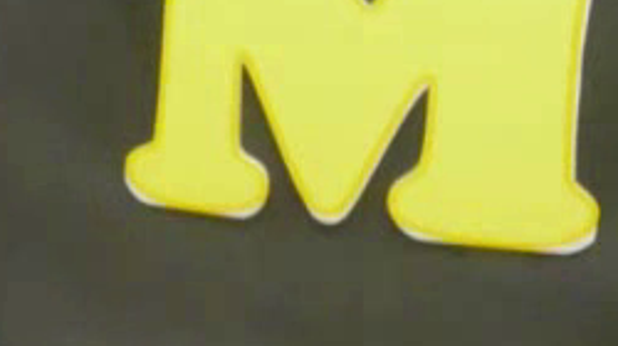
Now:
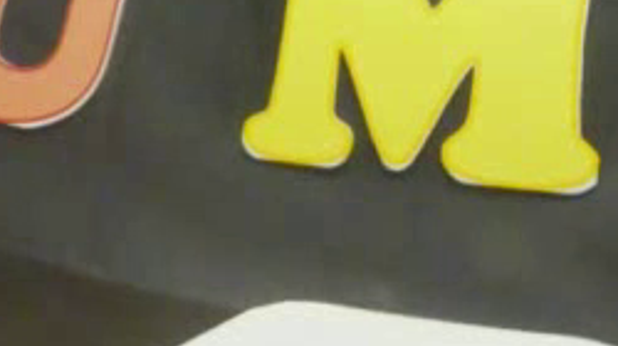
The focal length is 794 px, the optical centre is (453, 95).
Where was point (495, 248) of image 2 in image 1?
[463, 321]
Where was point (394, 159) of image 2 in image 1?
[325, 207]
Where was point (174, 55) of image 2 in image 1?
[29, 65]
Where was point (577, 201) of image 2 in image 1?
[569, 263]
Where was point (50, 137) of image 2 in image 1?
out of view
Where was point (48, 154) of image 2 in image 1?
out of view
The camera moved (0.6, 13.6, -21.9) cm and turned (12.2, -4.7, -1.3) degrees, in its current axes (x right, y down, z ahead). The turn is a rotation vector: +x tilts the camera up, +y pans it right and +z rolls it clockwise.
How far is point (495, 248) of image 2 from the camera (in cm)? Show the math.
Match in image 1: (463, 321)
Lens distortion: too large to triangulate
Depth ≈ 71.3 cm
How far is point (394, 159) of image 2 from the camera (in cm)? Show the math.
Match in image 1: (325, 207)
Lens distortion: too large to triangulate
Depth ≈ 73.6 cm
